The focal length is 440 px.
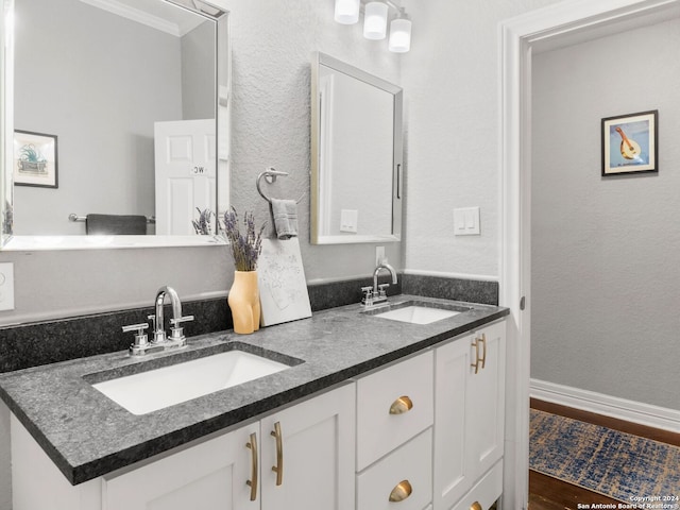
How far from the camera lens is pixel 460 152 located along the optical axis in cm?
201

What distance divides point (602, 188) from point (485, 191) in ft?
4.26

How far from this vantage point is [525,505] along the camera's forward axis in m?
1.91

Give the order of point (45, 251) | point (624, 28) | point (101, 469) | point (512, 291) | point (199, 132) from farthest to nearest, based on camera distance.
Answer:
point (624, 28), point (512, 291), point (199, 132), point (45, 251), point (101, 469)

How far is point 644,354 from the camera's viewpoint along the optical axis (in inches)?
104

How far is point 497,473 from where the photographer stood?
5.98ft

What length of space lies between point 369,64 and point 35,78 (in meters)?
1.39

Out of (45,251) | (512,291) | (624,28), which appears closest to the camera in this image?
(45,251)

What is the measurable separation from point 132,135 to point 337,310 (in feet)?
3.19

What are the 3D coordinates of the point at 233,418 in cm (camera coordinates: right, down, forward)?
(-19, 29, 80)

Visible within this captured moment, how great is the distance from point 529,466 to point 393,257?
1.24 meters

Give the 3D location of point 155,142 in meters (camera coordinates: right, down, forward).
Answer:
(-0.53, -0.32, 1.28)

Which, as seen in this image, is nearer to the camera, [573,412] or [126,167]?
[126,167]

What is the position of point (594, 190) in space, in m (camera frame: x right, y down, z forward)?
(1.60, -0.40, 2.79)

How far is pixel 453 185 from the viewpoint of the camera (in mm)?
2037

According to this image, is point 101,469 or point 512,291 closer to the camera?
point 101,469

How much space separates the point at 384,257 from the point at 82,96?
1377 millimetres

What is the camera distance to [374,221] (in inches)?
81.1

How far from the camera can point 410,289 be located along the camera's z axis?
219 centimetres

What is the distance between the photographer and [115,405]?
2.68ft

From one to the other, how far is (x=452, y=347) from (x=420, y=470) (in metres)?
0.39

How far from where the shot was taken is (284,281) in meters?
1.57

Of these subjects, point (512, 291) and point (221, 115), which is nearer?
point (221, 115)
